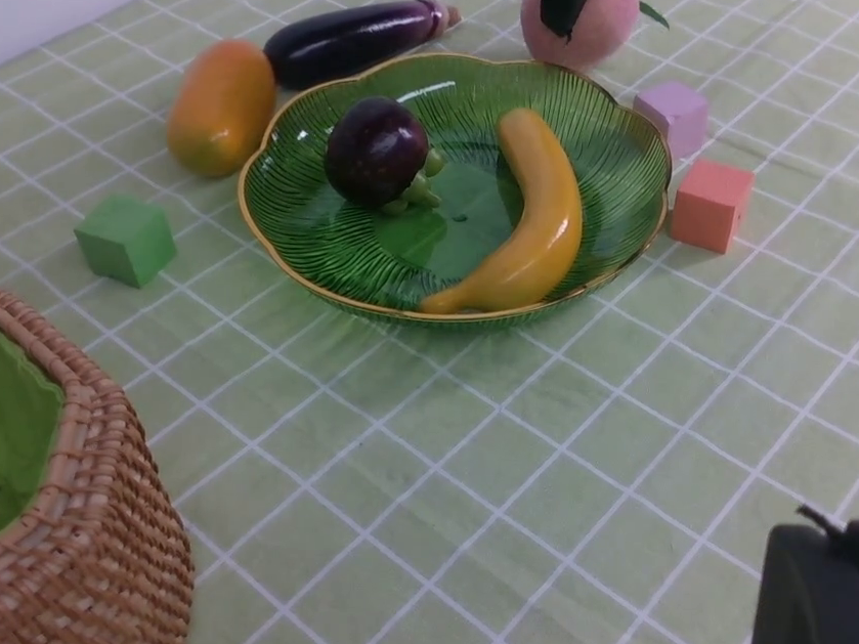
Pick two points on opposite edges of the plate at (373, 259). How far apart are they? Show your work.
Physical size ~ 24.1 cm
Edge pixels: (241, 172), (666, 210)
Size in the image = sqrt((666 - 241)**2 + (210 - 172)**2) = 427 px
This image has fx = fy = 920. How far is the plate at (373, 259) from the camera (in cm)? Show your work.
Depth = focal length * physical size / size in the image = 920 * 24.1 / 427 = 51.9 cm
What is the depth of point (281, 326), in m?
0.512
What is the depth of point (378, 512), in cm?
42.9
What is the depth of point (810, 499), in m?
0.434
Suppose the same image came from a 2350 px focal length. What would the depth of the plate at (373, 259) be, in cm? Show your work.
Depth = focal length * physical size / size in the image = 2350 * 24.1 / 427 = 132.6 cm
